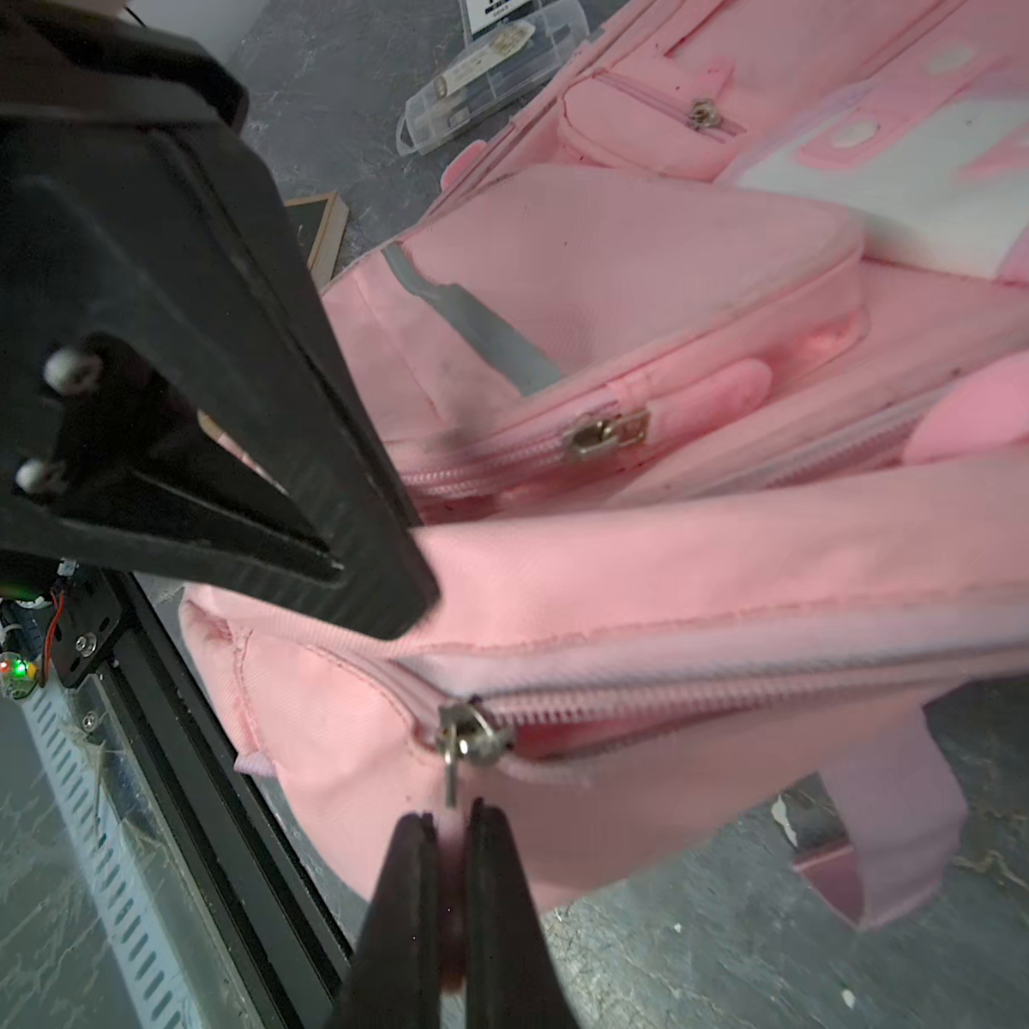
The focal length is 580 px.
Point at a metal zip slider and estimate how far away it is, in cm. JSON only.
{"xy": [598, 437], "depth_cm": 12.1}
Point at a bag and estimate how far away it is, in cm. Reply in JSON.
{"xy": [912, 480], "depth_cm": 7.9}
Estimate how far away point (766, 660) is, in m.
0.080
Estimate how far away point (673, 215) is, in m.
0.154
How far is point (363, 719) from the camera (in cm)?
10.3
